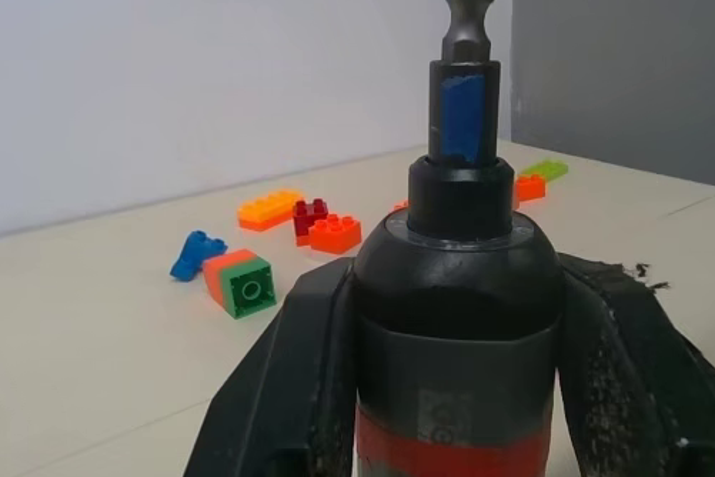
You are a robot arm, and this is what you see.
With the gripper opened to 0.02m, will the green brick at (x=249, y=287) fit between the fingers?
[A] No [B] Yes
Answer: [A] No
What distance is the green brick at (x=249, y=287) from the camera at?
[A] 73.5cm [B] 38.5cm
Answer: [B] 38.5cm
